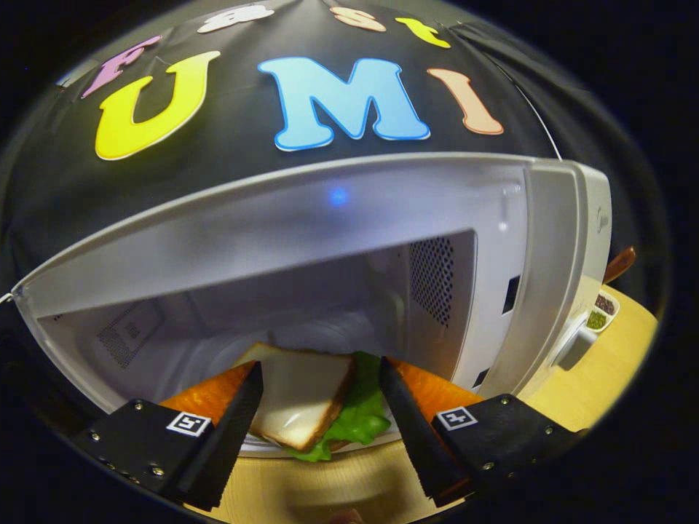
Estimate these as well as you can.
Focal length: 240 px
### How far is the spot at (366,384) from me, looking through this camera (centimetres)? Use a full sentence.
The estimated depth of the spot at (366,384) from the camera is 15.4cm.

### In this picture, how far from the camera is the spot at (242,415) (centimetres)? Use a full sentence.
Seen from the camera, the spot at (242,415) lies at a depth of 8.2cm.

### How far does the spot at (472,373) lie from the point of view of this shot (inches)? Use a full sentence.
The camera sees the spot at (472,373) at a depth of 4.2in.

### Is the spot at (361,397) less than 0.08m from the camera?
No.

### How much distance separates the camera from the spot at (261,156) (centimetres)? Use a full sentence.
The spot at (261,156) is at a depth of 33.6cm.

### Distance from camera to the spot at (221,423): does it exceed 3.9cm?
Yes.

